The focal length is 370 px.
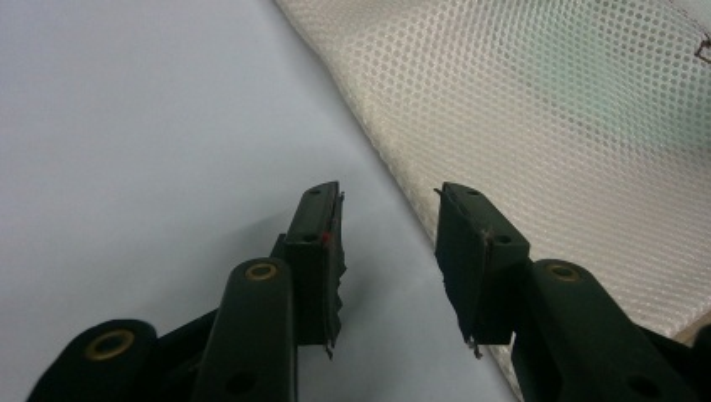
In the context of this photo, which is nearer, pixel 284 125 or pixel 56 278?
pixel 56 278

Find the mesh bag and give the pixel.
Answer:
[572, 118]

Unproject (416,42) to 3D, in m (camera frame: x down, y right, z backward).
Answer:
(-0.072, 0.027, -0.165)

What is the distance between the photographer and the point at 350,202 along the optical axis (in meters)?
0.141

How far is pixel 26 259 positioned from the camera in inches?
4.57

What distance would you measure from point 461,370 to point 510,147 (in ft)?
0.309

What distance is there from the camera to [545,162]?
0.158 metres

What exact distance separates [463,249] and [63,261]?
124 millimetres

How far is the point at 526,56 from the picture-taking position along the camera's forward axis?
176 millimetres

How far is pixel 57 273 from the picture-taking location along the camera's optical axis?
4.55 inches

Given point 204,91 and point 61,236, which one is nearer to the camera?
point 61,236

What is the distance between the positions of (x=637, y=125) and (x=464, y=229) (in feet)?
0.484

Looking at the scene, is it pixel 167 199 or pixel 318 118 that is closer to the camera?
pixel 167 199

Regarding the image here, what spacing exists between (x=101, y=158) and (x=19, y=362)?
0.069 meters

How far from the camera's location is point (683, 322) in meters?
0.132

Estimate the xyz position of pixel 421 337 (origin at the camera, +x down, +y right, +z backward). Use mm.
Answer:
(46, 22, -123)

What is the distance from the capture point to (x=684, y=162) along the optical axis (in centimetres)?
16.8

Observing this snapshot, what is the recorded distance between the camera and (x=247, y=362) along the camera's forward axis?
5.2 cm
